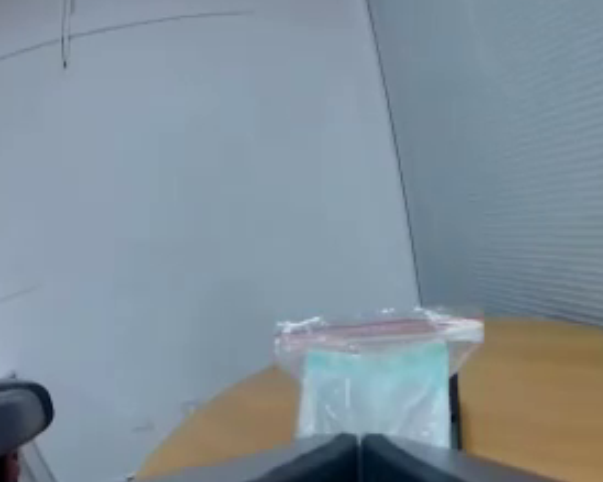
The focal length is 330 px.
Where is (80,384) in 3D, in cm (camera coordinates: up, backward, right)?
(-58.7, -127.9, -97.8)

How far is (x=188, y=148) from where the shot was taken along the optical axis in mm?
1407

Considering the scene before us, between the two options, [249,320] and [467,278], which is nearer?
[467,278]

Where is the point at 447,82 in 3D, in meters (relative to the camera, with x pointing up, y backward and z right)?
(0.552, -1.013, 0.477)

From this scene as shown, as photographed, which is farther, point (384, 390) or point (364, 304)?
point (364, 304)

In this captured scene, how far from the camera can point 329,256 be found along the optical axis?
1458 millimetres

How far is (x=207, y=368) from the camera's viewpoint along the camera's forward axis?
1367 mm

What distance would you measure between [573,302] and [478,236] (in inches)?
15.46

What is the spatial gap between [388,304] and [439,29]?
1.145 m

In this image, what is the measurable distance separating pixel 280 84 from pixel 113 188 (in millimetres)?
844

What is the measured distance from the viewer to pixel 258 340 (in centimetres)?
140.2

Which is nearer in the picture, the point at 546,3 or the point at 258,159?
the point at 546,3

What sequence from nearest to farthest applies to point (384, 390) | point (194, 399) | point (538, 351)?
point (384, 390) → point (538, 351) → point (194, 399)

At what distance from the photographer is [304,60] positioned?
1495 millimetres

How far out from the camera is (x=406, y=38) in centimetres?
117.8

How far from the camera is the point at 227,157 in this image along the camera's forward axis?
1427mm

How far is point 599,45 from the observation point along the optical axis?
50.3 cm

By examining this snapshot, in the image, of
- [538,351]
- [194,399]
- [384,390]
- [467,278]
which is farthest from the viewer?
[194,399]

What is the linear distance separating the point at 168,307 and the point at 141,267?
0.642 feet

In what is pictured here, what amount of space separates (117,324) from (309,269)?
2.774 feet

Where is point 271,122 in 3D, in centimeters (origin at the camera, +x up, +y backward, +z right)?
(52.3, -146.0, -13.8)

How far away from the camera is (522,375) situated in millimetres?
495

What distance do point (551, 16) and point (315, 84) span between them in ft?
3.444
